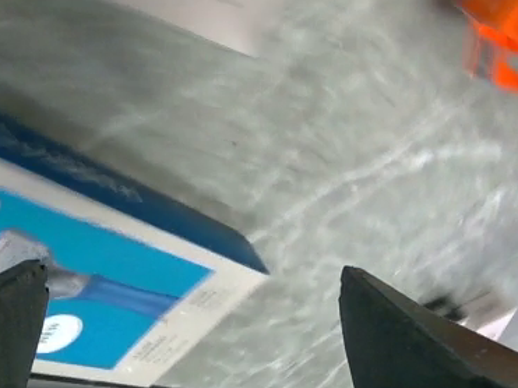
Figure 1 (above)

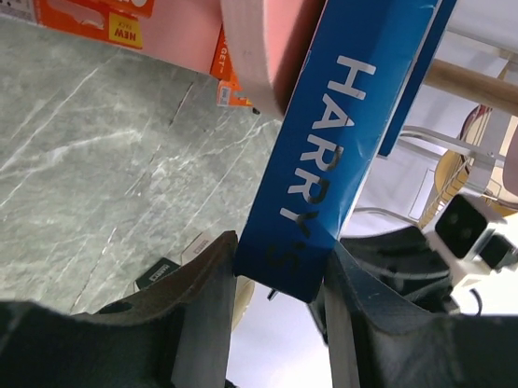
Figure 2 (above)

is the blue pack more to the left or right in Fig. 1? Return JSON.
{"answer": "left"}

